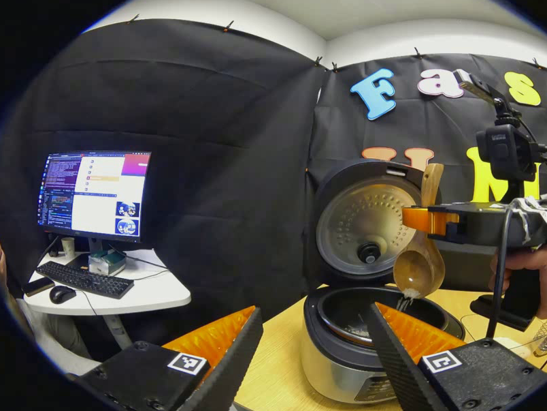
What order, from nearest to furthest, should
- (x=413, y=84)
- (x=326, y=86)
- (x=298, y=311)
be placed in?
(x=298, y=311) → (x=413, y=84) → (x=326, y=86)

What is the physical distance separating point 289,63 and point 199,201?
0.906 metres

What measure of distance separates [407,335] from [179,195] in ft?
2.809

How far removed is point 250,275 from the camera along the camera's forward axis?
0.900 m

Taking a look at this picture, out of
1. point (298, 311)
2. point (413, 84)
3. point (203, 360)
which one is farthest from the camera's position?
point (413, 84)

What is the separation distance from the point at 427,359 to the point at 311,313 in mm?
215

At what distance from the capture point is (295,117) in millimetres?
983

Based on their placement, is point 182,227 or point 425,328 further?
point 182,227

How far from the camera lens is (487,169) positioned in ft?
1.496

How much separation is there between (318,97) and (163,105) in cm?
79.7

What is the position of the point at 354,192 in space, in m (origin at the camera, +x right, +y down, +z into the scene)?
(0.107, -0.021, 0.272)

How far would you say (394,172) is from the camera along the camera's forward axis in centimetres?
24.7

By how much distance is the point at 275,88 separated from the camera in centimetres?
91.1

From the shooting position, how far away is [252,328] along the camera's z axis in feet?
0.378

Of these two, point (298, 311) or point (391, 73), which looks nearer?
point (298, 311)

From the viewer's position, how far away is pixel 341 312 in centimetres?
30.8

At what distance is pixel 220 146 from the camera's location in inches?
33.34

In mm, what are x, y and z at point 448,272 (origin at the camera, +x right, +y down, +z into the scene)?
(609, 269, 547)

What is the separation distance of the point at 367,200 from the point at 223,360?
275mm

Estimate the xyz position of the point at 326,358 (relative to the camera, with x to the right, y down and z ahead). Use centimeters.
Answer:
(4.5, 17.9, 16.6)

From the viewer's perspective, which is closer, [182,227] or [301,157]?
[182,227]

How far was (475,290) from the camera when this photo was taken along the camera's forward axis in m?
0.470

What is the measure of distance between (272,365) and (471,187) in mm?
820
